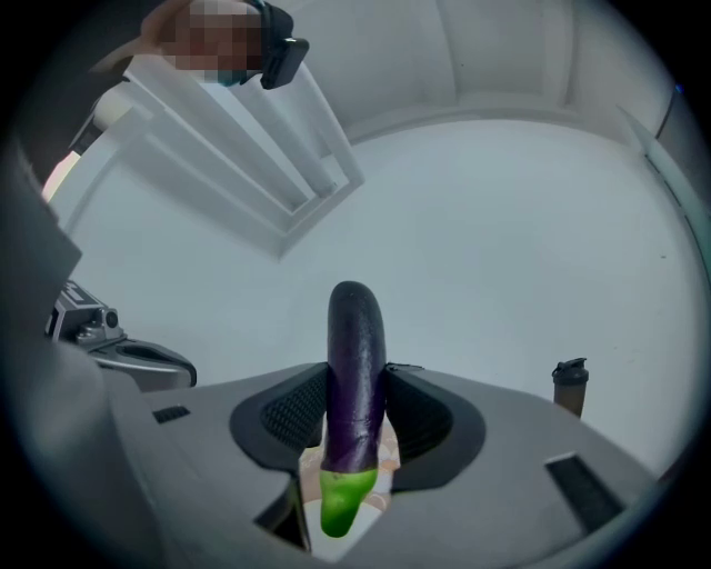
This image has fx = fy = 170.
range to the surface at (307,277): 79.7 cm
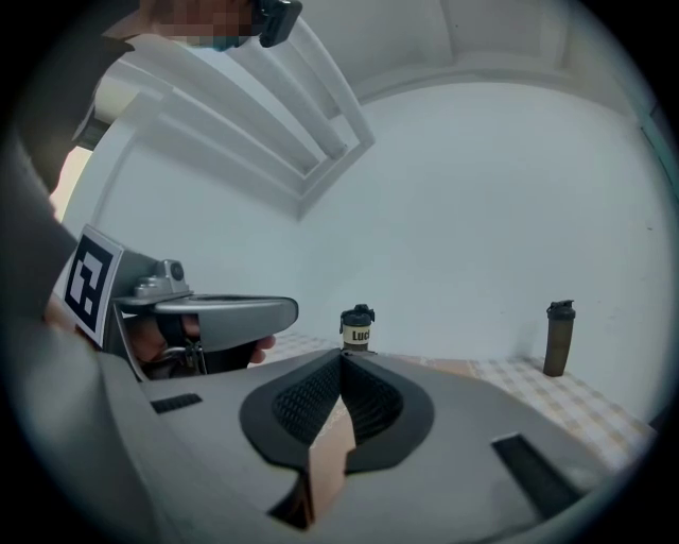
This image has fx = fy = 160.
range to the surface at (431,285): 57.5 cm
